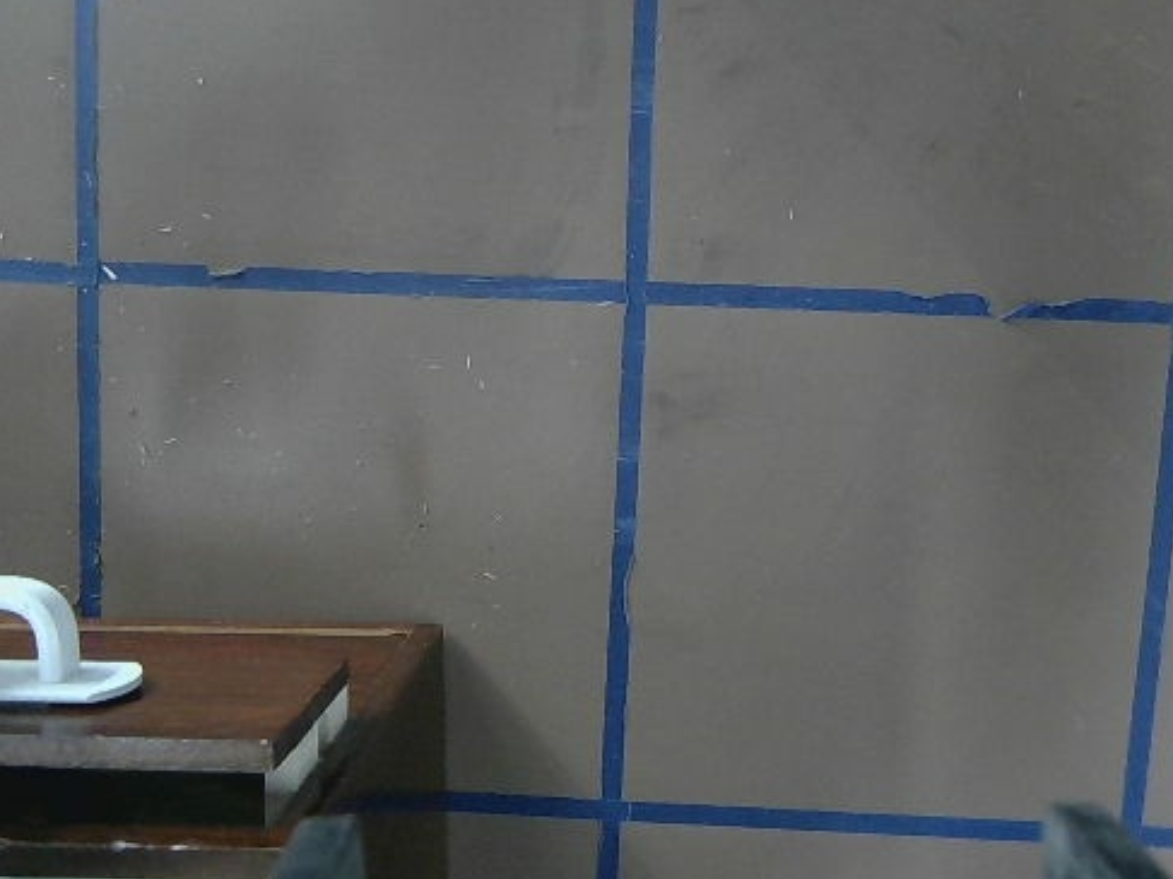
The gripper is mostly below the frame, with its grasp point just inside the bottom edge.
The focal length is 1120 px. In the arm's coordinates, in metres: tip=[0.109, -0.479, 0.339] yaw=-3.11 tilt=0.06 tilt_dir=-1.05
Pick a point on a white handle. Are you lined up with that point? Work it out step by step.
White handle: at (25, 598)
Going straight down, the gripper lands at: (667, 522)
Gap right in the picture ~ -0.216 m
Gap up in the picture ~ -0.004 m
Picture right, in the arm's axes = (cos(yaw), sin(yaw)) = (cos(-3.11), sin(-3.11)) = (-1.000, -0.032)
Picture up, in the arm's axes = (-sin(yaw), cos(yaw)) = (0.032, -1.000)
Move = gap right * picture right + gap up * picture up = -0.216 * (-1.000, -0.032) + (-0.004) * (0.032, -1.000) = (0.216, 0.011) m
Goal = tip + move = (0.109, -0.479) + (0.216, 0.011) = (0.325, -0.468) m
Length of the move = sqrt(0.216**2 + 0.011**2) = 0.216 m
Lined up (within 0.02 m)? 0.216 >= 0.02, so no
